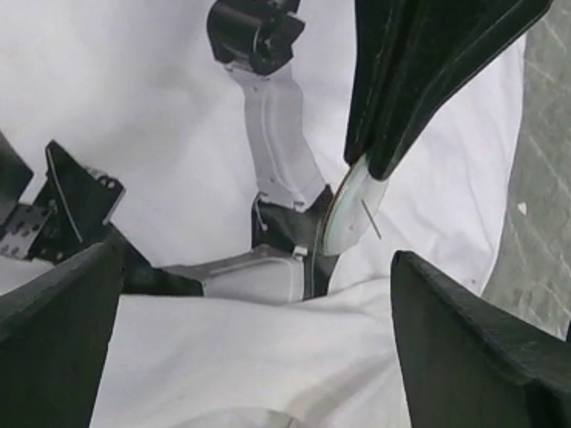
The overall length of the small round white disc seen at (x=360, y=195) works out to 3 centimeters.
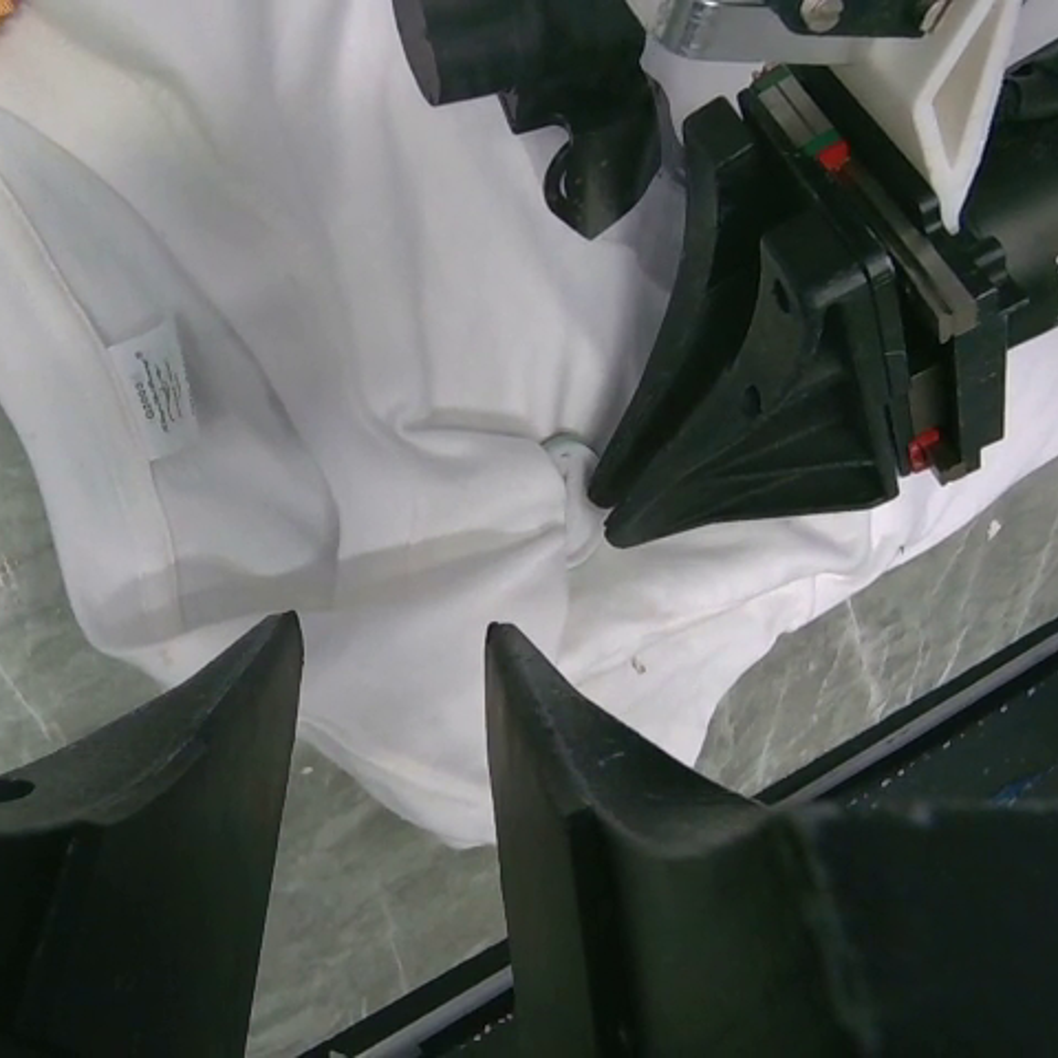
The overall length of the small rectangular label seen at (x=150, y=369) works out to 3 centimeters.
